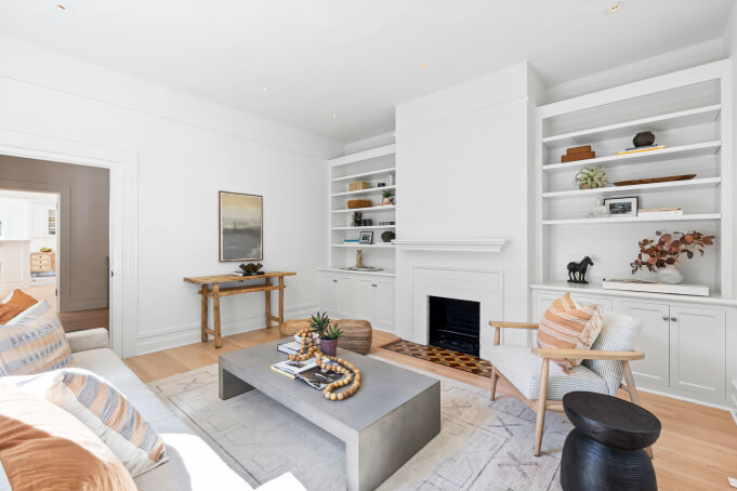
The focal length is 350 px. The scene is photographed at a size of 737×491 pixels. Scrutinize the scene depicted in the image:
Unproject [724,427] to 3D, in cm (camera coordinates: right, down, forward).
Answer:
(231, 119, 229)

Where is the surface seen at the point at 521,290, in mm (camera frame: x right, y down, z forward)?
(1466, 436, 3373)

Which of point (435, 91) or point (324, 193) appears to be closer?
point (435, 91)

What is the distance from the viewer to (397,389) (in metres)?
1.99

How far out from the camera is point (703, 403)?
2.59m

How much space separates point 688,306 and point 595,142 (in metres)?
1.71

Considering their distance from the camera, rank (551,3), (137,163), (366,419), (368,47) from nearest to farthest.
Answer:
(366,419), (551,3), (368,47), (137,163)

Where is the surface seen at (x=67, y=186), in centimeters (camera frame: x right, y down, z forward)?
(-474, -92, 543)

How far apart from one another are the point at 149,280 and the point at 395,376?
9.97 ft

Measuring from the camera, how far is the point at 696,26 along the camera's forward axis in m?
2.80

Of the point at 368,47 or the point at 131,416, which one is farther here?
the point at 368,47

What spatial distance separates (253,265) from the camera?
14.5 feet

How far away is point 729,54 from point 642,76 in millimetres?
611

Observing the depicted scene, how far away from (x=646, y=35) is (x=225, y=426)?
4.35m

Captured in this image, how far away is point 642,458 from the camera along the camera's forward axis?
1.52 metres

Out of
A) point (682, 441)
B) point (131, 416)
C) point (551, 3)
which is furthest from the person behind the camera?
point (551, 3)

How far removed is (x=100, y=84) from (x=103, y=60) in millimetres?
246

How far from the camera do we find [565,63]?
3.34m

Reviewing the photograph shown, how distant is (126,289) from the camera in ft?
11.7

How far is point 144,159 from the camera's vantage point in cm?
370

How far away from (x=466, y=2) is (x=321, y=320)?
2.51 m

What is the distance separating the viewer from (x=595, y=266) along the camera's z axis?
136 inches

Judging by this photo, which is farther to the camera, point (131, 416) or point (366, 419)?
point (366, 419)
